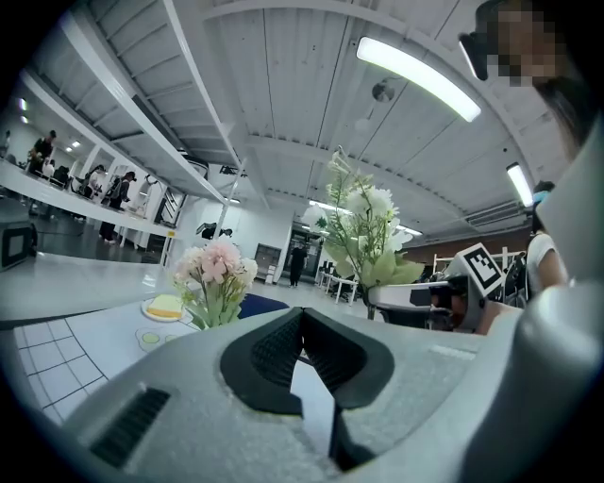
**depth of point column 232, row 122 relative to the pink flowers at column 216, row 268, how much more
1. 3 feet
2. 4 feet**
2.

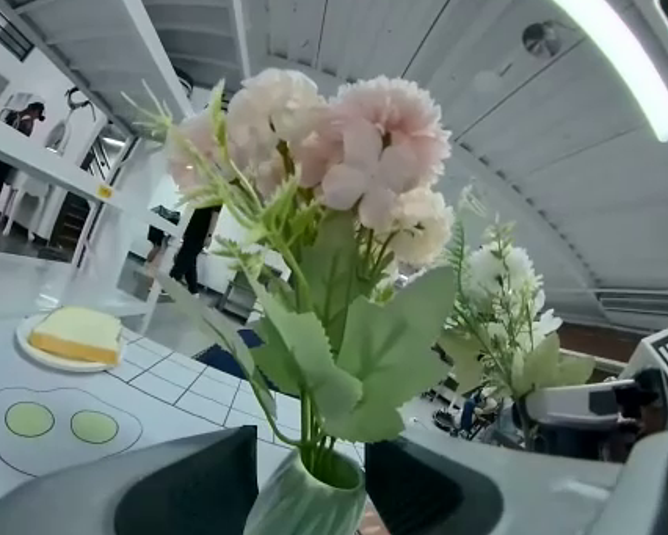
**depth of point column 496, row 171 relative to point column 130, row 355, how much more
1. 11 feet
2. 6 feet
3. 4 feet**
2.

